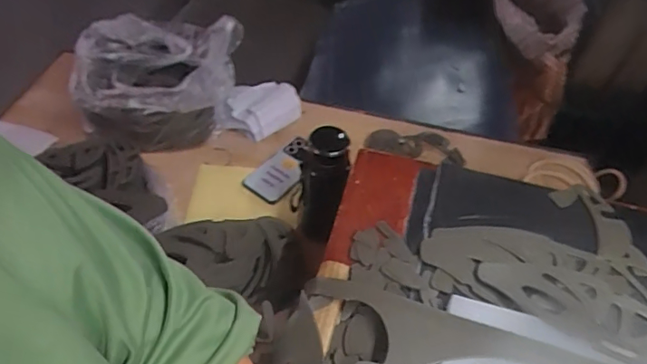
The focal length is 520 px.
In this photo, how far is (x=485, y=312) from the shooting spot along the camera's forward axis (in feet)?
1.712

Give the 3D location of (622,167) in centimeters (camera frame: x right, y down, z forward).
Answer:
(65.6, -3.3, 113.4)

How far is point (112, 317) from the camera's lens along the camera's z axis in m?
0.271

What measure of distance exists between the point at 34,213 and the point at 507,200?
54.3 centimetres

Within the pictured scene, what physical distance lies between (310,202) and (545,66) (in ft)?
4.201

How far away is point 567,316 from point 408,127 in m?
0.637

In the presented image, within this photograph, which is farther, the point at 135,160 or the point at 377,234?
the point at 135,160

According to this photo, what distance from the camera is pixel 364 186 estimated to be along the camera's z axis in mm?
671

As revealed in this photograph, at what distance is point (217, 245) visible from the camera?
79.4 cm

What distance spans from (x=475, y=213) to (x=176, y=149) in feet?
2.109

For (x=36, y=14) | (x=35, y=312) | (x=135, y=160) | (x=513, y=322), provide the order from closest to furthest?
(x=35, y=312)
(x=513, y=322)
(x=135, y=160)
(x=36, y=14)

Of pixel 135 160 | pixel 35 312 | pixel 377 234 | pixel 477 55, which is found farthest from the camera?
pixel 477 55

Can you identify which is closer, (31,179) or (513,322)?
(31,179)

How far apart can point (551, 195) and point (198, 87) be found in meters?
0.589

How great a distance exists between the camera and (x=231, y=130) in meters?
1.066

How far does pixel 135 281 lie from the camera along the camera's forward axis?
0.293m

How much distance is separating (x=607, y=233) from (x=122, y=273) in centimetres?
56.3

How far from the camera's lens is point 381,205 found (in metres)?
0.646

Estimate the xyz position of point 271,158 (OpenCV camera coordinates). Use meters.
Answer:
(-0.105, -0.048, 1.038)

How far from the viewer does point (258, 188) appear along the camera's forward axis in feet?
3.226

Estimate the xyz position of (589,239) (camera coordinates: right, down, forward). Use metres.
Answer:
(0.316, 0.068, 0.613)

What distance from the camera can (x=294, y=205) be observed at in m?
0.884

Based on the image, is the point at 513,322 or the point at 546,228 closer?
the point at 513,322
